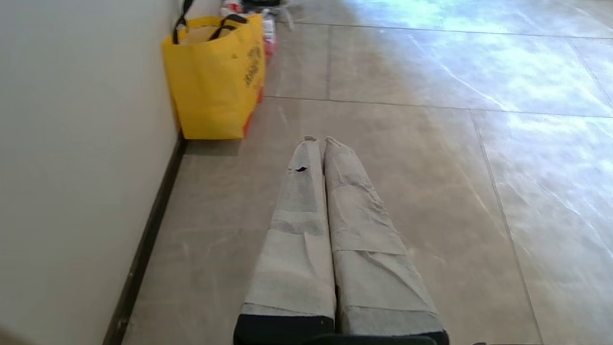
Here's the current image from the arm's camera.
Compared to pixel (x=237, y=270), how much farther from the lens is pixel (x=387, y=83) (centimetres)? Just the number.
40.4
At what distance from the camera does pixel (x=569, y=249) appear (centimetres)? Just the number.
84.6
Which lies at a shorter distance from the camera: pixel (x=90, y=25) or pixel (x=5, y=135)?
pixel (x=5, y=135)
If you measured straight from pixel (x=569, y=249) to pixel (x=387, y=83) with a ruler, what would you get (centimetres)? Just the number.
63.1
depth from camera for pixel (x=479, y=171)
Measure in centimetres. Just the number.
97.6
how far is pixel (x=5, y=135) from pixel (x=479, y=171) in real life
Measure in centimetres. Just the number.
94.7
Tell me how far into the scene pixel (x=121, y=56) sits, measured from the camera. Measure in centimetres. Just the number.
64.3
